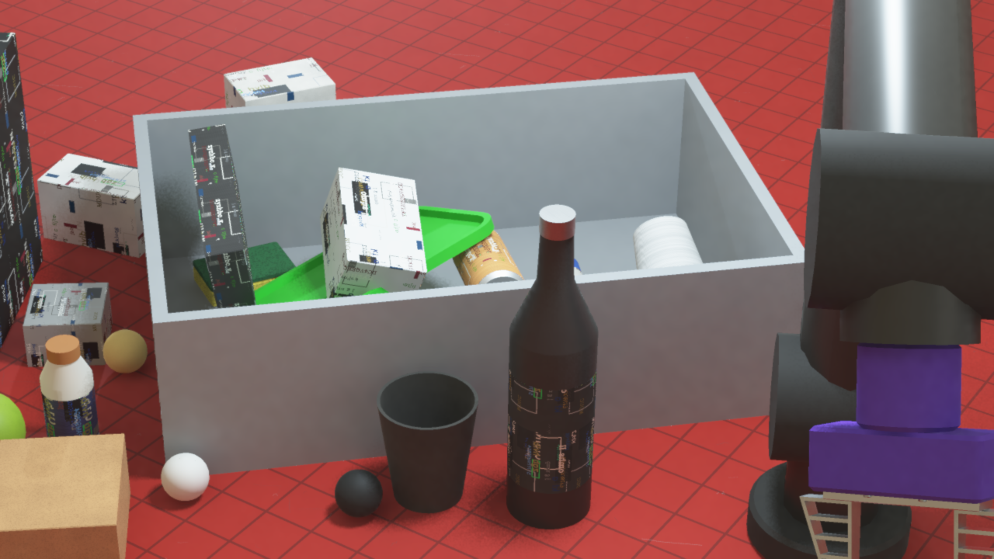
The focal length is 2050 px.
Tell me the distance from the camera to pixel (927, 232).
a) 3.8ft b) 6.2ft
a)
Tell me the distance from the camera to the ball near (125, 351).
a) 4.1ft b) 6.5ft c) 2.6ft
b)
Tell me the distance from the camera to the box near (221, 217).
a) 6.4ft b) 4.0ft
a)
